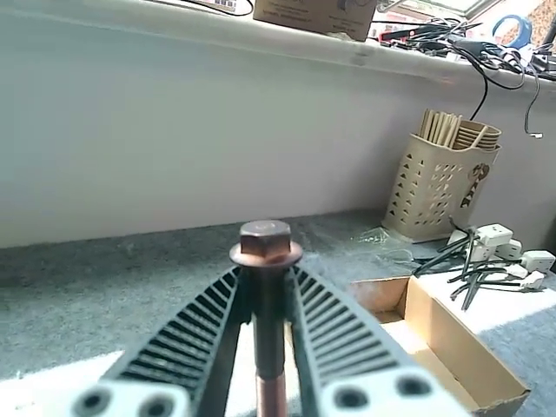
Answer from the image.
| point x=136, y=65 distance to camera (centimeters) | 41.3 |
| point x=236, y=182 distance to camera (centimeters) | 54.3 |
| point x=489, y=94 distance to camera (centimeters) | 70.6 |
